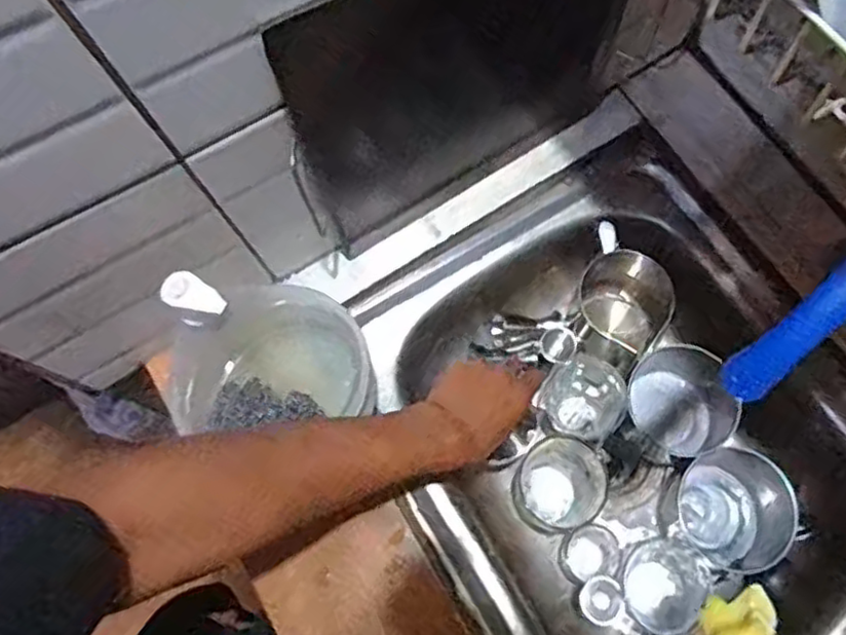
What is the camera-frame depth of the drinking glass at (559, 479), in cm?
66.9
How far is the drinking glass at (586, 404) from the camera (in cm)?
70.8
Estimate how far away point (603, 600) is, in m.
0.598
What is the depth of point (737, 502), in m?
0.608
